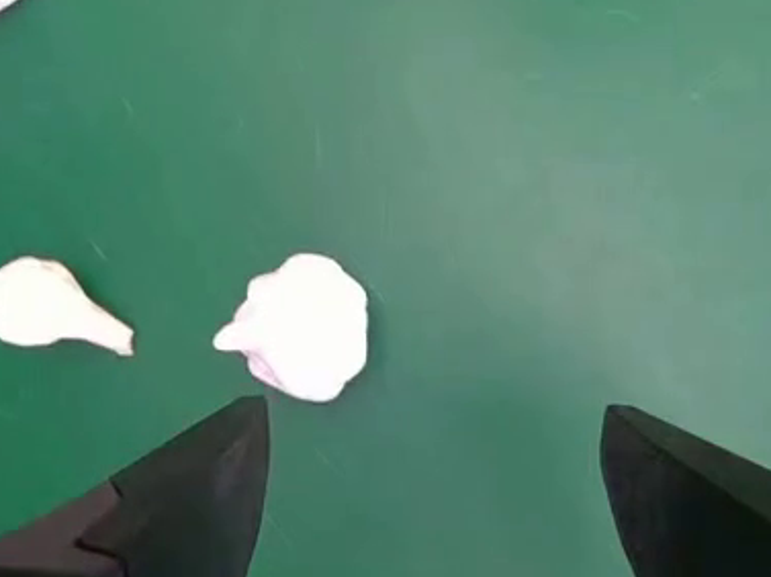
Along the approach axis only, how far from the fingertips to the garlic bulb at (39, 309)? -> Around 176 mm
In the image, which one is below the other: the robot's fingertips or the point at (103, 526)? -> The point at (103, 526)
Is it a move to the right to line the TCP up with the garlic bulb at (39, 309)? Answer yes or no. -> No
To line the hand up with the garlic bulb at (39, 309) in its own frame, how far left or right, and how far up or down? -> Left by 160 mm and down by 45 mm
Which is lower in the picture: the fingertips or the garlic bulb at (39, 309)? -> The fingertips
